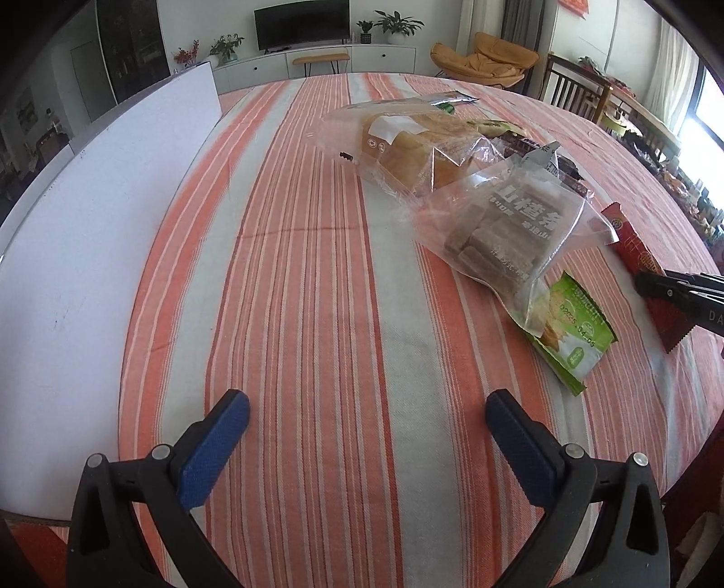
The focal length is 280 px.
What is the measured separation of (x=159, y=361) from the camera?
0.392 feet

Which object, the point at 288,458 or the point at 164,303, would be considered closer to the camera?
the point at 288,458

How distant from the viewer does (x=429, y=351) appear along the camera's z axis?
0.411ft

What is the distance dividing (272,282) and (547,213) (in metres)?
0.164

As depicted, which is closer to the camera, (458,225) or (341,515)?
(341,515)

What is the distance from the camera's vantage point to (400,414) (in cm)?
11.1

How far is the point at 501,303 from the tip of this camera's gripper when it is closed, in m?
0.083

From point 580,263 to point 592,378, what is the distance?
0.088m

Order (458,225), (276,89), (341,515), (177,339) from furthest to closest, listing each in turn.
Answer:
(276,89), (458,225), (177,339), (341,515)

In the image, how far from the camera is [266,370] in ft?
0.394

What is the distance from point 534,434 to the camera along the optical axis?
7.1cm

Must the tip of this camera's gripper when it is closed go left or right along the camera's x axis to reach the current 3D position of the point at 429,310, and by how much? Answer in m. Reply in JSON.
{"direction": "right", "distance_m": 0.032}

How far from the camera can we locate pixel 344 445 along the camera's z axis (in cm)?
10.4

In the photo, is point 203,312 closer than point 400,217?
Yes

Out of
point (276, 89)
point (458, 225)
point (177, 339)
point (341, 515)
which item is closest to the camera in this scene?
point (341, 515)

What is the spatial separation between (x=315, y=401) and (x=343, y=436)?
1.9cm

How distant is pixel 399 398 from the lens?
0.376 ft

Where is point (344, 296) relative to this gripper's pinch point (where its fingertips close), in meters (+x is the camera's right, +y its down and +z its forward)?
(-0.011, -0.043, 0.010)

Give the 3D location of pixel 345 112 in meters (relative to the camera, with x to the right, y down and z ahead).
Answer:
(-0.015, -0.146, 0.166)

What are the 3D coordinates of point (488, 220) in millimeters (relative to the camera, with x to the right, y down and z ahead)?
(71, -53, 145)

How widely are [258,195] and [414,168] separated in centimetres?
11.7

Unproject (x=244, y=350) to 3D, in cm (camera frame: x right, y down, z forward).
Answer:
(-5.9, 1.9, 12.5)

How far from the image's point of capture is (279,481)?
0.095 m

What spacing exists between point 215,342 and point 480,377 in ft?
0.428

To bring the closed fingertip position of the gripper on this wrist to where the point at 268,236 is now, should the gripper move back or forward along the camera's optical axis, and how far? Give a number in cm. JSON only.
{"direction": "forward", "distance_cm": 3.2}

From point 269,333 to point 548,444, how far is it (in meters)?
0.125

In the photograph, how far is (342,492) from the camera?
0.309ft
